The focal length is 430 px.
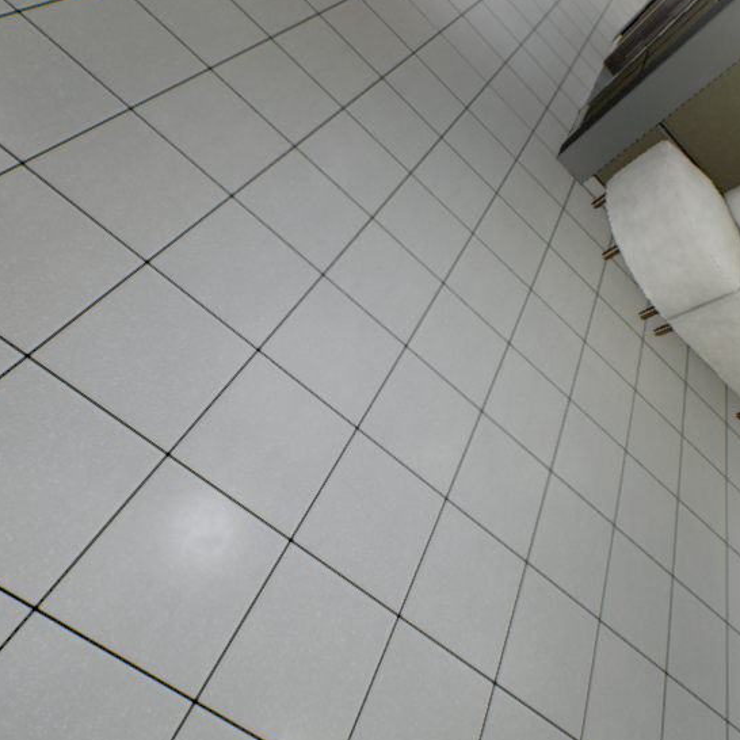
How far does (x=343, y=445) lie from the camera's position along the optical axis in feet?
5.59

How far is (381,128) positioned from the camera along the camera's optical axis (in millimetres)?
2533

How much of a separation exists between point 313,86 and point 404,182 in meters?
0.69

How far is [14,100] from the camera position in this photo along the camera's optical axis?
5.07 feet

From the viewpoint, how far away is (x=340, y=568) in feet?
5.01

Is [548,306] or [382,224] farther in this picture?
[548,306]

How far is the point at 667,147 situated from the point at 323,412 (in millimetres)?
3105

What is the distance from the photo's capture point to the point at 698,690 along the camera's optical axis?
2198 mm

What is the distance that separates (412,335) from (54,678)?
1717 mm

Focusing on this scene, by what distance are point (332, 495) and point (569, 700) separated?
1.36 meters

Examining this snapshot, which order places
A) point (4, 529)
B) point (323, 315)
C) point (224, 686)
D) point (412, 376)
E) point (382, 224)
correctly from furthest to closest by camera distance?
point (382, 224) → point (412, 376) → point (323, 315) → point (224, 686) → point (4, 529)

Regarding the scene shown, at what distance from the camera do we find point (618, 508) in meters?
2.39

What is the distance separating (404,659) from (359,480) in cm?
64

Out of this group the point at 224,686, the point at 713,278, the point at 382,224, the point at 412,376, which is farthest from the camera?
the point at 713,278

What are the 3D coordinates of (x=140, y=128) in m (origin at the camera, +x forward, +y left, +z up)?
(1.76, 0.93, 0.97)

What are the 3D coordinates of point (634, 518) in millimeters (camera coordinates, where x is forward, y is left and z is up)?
(2427, -1479, -832)

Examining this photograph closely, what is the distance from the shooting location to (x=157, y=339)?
1496mm

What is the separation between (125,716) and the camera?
111 centimetres

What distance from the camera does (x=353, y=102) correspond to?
2486 mm

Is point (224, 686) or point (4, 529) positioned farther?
point (224, 686)

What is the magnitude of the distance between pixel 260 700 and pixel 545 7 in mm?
6135

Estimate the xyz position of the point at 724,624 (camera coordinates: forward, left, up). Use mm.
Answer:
(2490, -2037, -1464)
